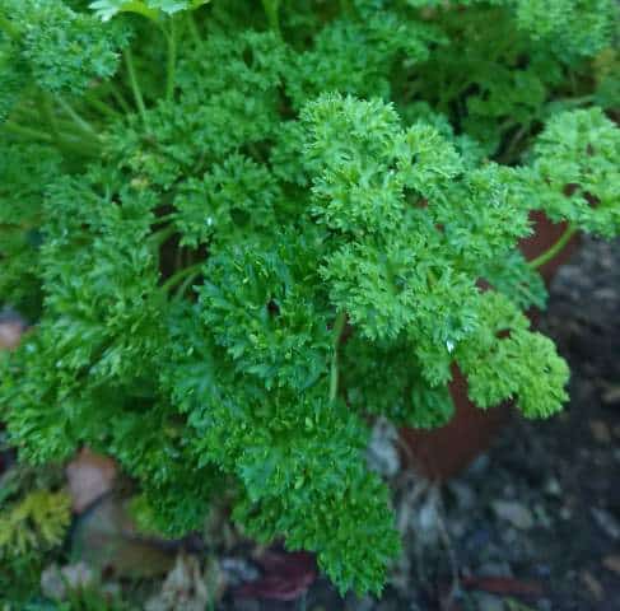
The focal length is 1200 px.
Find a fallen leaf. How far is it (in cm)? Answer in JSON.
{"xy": [119, 542], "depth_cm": 62.7}
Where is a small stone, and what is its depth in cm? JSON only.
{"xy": [513, 513], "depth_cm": 68.1}
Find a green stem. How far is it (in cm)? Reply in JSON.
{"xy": [335, 354], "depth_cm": 52.4}
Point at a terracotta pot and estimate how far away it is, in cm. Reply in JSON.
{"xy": [470, 418], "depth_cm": 66.1}
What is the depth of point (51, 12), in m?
0.52
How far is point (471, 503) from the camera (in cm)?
68.8
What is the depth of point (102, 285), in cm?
53.5
